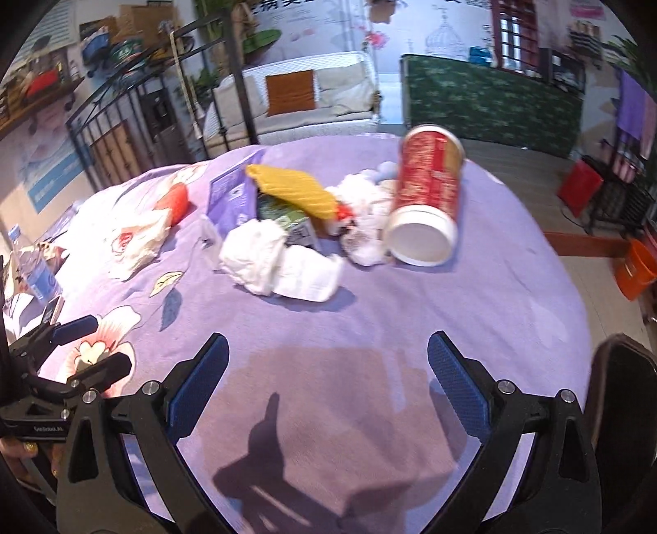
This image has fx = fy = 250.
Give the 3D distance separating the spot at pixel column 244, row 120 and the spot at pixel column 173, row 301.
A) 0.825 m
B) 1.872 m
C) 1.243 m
A
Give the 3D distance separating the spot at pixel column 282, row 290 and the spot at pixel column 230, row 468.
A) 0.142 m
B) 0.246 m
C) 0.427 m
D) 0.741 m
A
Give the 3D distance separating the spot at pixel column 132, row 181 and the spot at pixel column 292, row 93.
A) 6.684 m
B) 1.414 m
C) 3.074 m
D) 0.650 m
B
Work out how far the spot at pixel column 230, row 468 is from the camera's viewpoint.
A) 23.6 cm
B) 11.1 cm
B
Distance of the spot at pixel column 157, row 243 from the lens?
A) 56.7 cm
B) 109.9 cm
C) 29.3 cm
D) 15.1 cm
C
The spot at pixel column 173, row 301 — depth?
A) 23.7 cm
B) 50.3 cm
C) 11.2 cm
A
